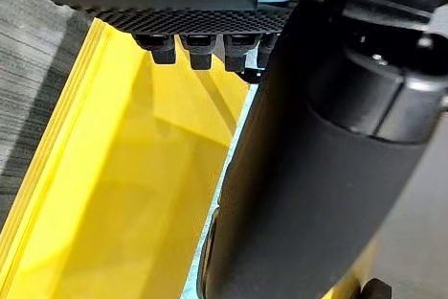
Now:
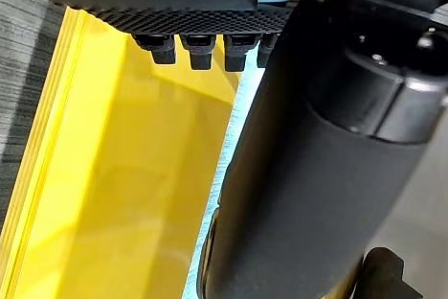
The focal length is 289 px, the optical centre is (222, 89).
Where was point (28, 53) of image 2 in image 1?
[35, 88]
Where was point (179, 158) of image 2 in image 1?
[170, 200]
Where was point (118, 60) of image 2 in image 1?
[120, 103]
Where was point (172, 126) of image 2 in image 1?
[166, 168]
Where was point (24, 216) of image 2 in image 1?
[10, 255]
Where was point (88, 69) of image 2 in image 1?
[91, 111]
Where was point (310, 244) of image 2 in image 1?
on the gripper
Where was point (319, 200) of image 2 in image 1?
on the gripper
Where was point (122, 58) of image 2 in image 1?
[124, 101]
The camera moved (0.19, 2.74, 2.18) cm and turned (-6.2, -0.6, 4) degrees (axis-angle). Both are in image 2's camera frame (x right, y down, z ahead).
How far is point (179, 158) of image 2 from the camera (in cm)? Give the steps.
Match in image 1: (170, 200)
Lens distortion: small
With the camera's turn undone = (170, 200) rotated by (6.2, 0.6, -4) degrees = (181, 168)
Parallax in y = 168 - 158 = 10 px
Pixels from centre = 168 - 89 = 79 px
Depth = (focal length * move down - pixels from centre * move ahead) / parallax = (289 * 2.74 - 79 * 2.18) / 10 = (791.86 - 172.22) / 10 = 619.64 / 10 = 62.0 cm
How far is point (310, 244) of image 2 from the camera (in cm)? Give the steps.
Match in image 1: it moves with the camera, so can't triangulate
Depth ~ 7.0 cm
